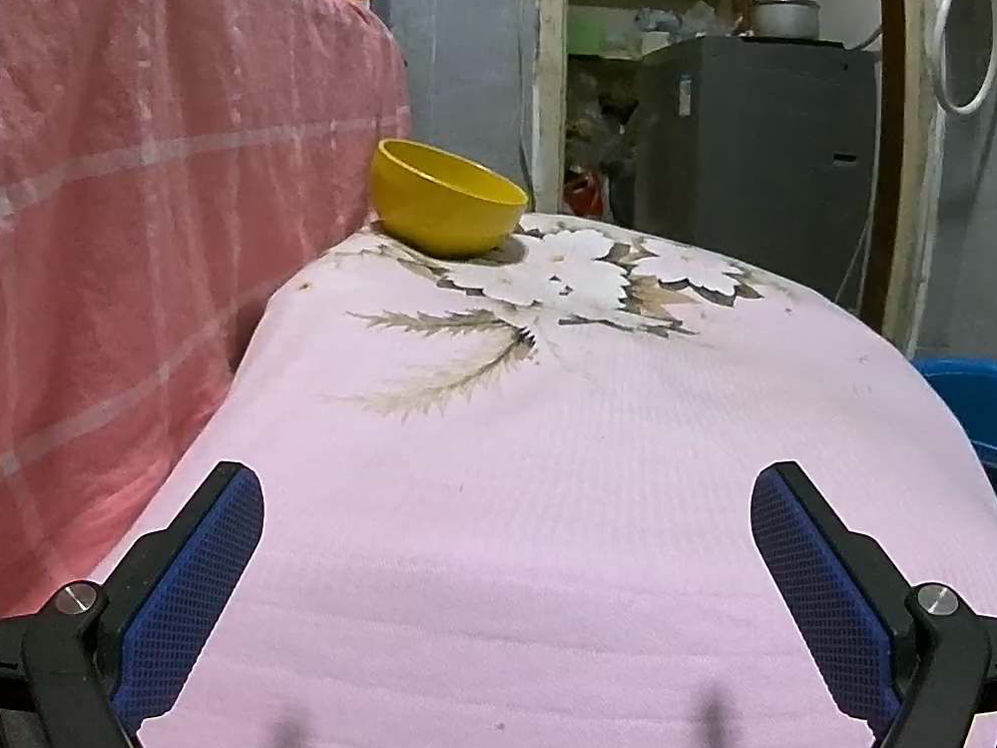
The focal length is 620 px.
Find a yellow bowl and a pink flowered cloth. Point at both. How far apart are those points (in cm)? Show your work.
Yellow bowl: pixel (448, 211), depth: about 46.9 cm
Pink flowered cloth: pixel (548, 523), depth: about 18.9 cm
Difference in the image plane: about 15.0 cm
Depth difference = 46.9 - 18.9 = 28.0 cm
Straight-line distance = sqrt(difference in the image plane^2 + depth difference^2) = sqrt(15.0^2 + 28.0^2) = 31.8 cm
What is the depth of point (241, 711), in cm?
11.4
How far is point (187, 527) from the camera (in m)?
0.09
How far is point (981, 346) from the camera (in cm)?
87.9
